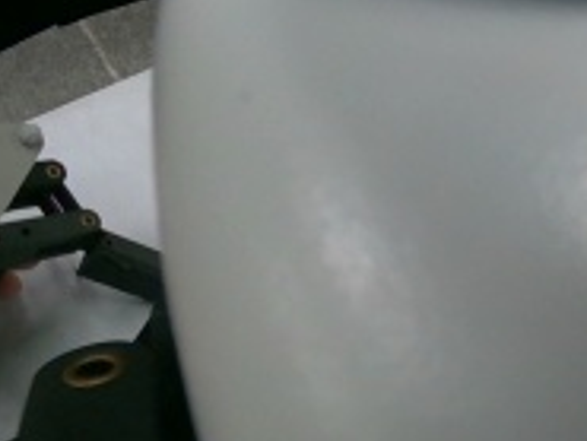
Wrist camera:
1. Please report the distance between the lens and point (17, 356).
29.7 centimeters
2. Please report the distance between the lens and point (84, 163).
35.6 centimeters
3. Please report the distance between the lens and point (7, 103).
135.2 centimeters
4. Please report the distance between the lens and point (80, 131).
36.9 centimeters
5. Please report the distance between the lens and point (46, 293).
31.3 centimeters
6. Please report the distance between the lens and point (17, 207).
27.8 centimeters
